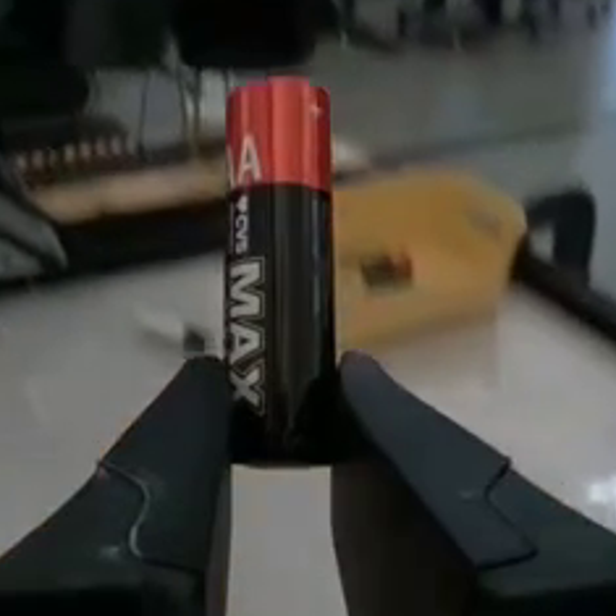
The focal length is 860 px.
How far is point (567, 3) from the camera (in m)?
5.040
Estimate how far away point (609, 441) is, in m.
0.428
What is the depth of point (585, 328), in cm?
52.3
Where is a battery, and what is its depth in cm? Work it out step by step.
Location: (279, 258)
Endpoints: (226, 263), (334, 263)
Apparent size = 334 − 226 = 108 px
True size ≈ 1.3 cm
Distance = focal length × true size ÷ apparent size = 860 × 1.3 ÷ 108 = 10.4 cm
